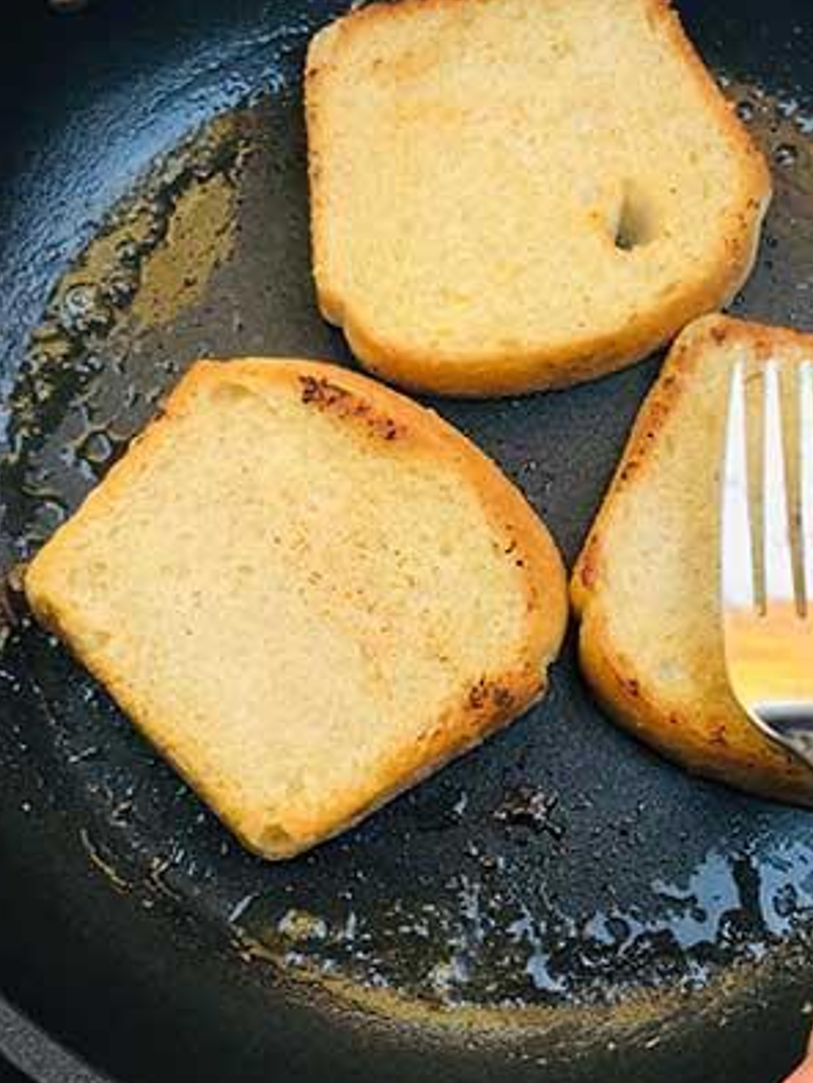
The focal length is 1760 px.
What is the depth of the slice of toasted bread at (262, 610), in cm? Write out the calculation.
Endpoints: (186, 369), (510, 724)
Actual size ≈ 8.5 cm
Apparent size = sqrt((510 - 186)^2 + (724 - 369)^2) = 481 px
Distance = focal length * actual size / apparent size = 1760 * 8.5 / 481 = 31.1 cm
